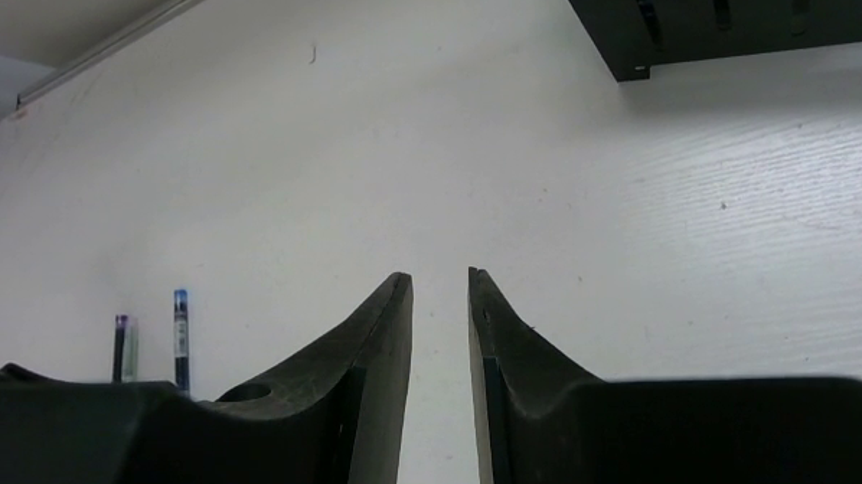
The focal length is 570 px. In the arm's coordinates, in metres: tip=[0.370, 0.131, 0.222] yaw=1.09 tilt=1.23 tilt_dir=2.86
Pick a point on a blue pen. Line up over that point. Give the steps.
Blue pen: pixel (179, 321)
Spot straight below the gripper: (623, 335)
Error right in the image ≈ -0.372 m
Error up in the image ≈ 0.028 m
Image right, in the arm's axes = (cos(yaw), sin(yaw)) = (cos(1.09), sin(1.09)) = (0.462, 0.887)
Image up, in the arm's axes = (-sin(yaw), cos(yaw)) = (-0.887, 0.462)
Move = error right · image right + error up · image up = -0.372 · (0.462, 0.887) + 0.028 · (-0.887, 0.462) = (-0.197, -0.317) m
New position = tip + move = (0.370, 0.131) + (-0.197, -0.317) = (0.173, -0.186) m
Distance to move = √((-0.197)² + (-0.317)²) = 0.373 m
Lined up before the move (within 0.02 m)? 0.373 ≥ 0.02, so no
